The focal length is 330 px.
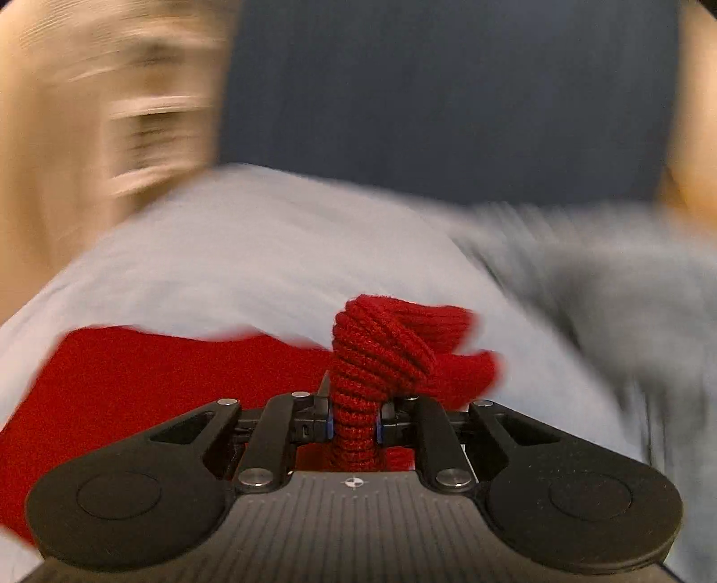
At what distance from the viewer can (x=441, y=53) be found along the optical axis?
2.858 ft

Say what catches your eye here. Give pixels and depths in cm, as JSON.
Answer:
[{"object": "red knit garment", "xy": [377, 359], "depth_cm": 10.8}]

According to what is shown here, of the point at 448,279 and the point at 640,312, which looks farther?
the point at 448,279

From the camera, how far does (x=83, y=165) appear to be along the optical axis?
661 mm

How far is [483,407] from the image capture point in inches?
3.48

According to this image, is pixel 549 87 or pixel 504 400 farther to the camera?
pixel 549 87

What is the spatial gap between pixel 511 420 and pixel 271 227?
712 mm

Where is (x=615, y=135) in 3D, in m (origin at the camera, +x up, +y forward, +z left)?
(0.666, 0.917, -1.021)

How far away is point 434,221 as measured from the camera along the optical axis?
1.03 meters

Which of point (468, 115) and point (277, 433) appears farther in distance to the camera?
point (468, 115)

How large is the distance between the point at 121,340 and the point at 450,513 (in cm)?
37.8

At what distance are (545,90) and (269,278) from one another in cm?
113.3

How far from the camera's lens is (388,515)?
4.8 cm

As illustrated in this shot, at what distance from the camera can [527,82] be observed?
0.88 m

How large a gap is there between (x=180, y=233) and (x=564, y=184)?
4.192 ft

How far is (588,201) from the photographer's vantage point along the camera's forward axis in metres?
1.07

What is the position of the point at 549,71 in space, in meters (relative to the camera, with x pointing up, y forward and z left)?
(0.818, 0.834, -0.676)

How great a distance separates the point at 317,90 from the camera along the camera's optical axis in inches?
38.35
